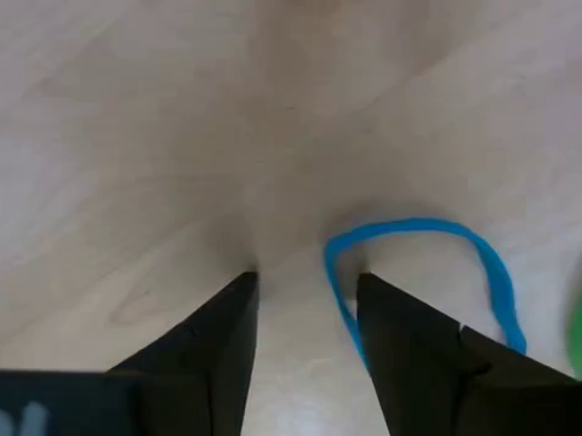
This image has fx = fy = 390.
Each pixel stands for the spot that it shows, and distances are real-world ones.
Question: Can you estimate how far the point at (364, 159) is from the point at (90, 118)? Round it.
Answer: About 0.07 m

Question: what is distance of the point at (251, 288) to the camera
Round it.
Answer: About 0.09 m

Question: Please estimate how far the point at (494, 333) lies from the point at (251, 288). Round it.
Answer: About 0.08 m

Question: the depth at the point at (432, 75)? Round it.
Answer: About 0.09 m

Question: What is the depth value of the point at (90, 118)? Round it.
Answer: About 0.09 m

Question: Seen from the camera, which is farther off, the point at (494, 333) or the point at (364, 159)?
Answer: The point at (494, 333)

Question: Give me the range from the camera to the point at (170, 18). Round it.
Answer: About 0.08 m

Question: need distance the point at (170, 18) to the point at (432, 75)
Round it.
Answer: About 0.06 m

